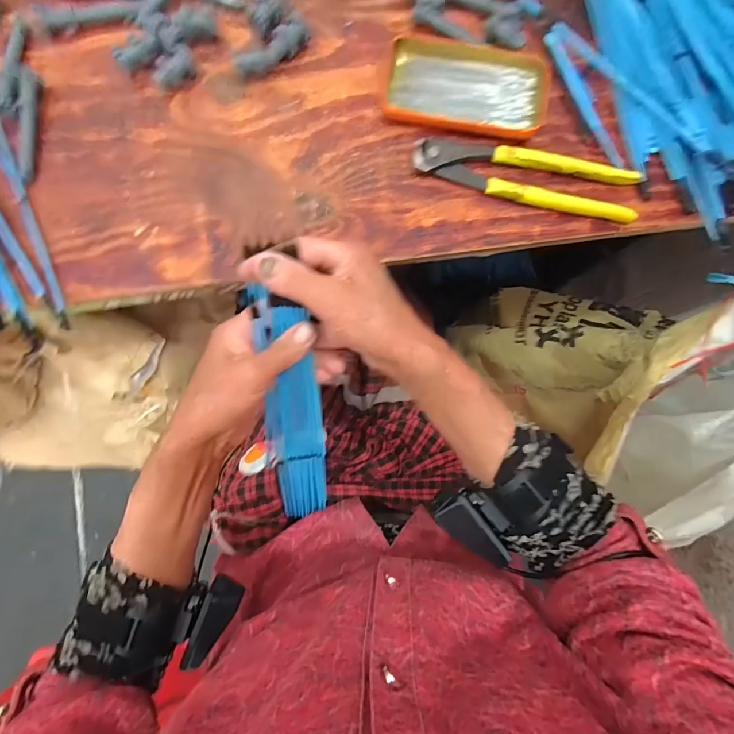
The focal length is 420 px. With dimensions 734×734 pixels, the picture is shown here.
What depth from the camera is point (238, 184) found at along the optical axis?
0.376 metres

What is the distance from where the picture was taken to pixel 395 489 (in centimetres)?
49.8

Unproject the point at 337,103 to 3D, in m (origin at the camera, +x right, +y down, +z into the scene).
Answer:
(-0.027, -0.247, 0.393)

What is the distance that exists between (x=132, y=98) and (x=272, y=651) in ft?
1.544

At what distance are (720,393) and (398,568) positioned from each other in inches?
22.47

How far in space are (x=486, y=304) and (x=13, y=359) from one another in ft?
2.985

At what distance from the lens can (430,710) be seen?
8.28 inches

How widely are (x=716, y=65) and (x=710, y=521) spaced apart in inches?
16.94

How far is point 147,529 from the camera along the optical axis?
0.304 meters

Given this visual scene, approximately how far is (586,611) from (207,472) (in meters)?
0.275

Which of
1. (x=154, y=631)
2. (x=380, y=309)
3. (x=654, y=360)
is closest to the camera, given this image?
(x=380, y=309)

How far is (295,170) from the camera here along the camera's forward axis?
377mm

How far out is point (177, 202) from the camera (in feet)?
1.225

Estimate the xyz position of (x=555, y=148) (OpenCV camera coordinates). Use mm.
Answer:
(176, -205, 393)

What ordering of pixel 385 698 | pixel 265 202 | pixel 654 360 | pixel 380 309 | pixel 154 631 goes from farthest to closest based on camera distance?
pixel 654 360 → pixel 265 202 → pixel 154 631 → pixel 380 309 → pixel 385 698

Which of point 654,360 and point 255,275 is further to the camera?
point 654,360

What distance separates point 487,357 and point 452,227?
18.05 inches

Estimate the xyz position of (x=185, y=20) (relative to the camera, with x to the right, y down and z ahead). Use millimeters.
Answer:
(-166, -317, 382)

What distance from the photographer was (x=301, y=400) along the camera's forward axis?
384 mm

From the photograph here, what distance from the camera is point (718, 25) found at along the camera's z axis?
0.364 metres

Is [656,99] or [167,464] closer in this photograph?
[167,464]

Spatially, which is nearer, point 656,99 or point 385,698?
point 385,698

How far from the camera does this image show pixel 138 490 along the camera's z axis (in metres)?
0.301
